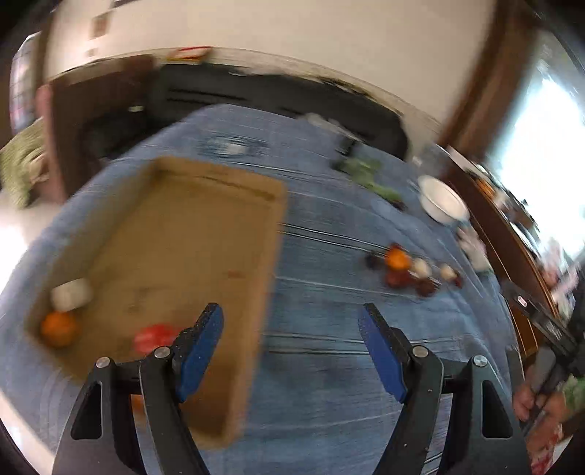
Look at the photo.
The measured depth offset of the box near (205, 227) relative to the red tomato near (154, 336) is 12.0 cm.
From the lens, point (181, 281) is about 19.8 cm away.
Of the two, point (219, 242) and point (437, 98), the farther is point (437, 98).
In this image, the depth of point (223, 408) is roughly 13.5 cm.
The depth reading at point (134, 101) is 101.0 cm.
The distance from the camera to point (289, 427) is 13.9 cm.
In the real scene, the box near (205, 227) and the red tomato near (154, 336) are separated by 15.0 cm, point to point.
